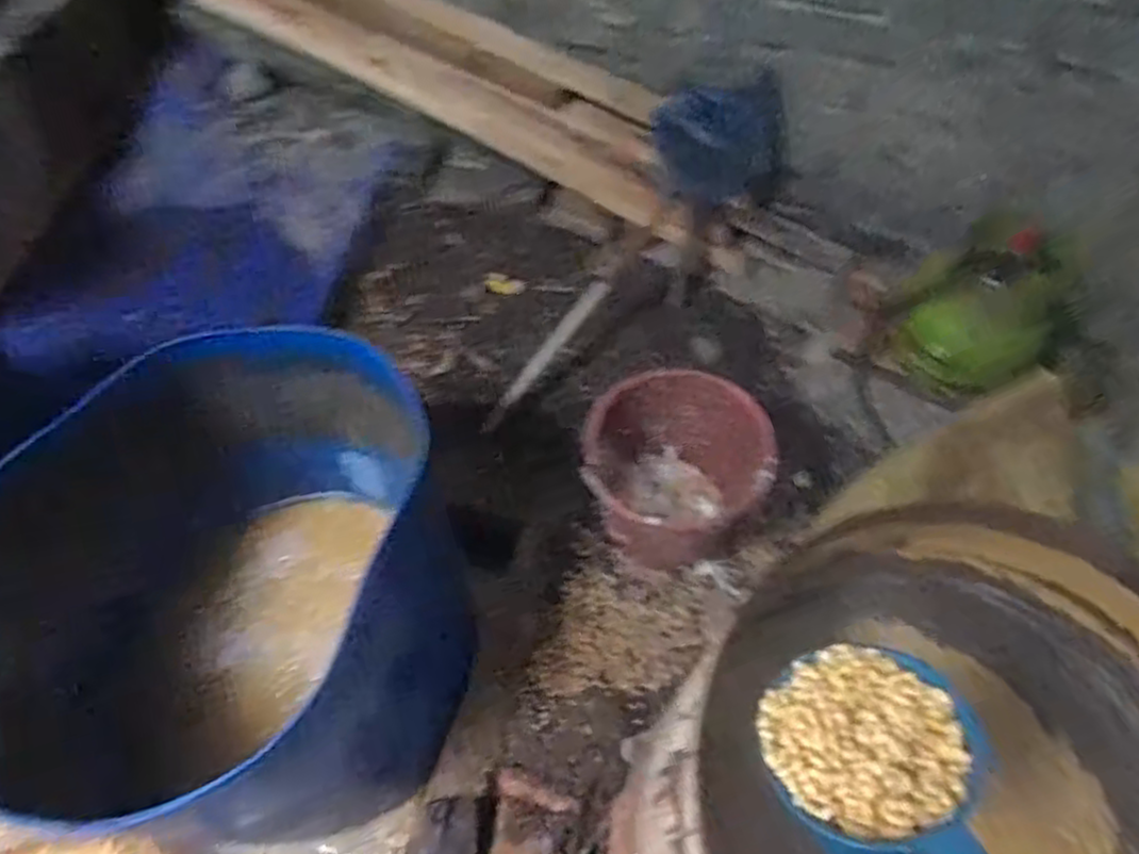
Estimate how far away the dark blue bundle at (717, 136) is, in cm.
160.2
